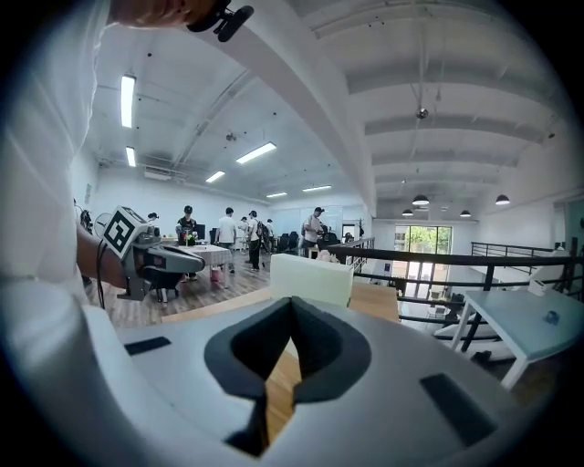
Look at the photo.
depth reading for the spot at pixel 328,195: 5.74 metres.
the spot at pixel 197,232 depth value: 3.52 metres.
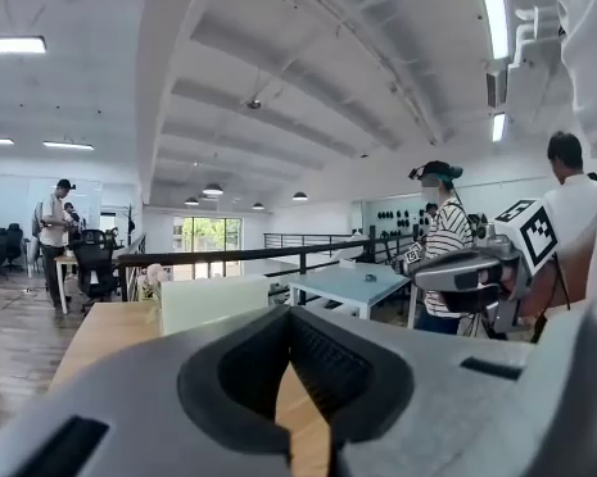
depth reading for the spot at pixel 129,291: 1.02 metres.
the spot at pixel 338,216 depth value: 6.30 metres.
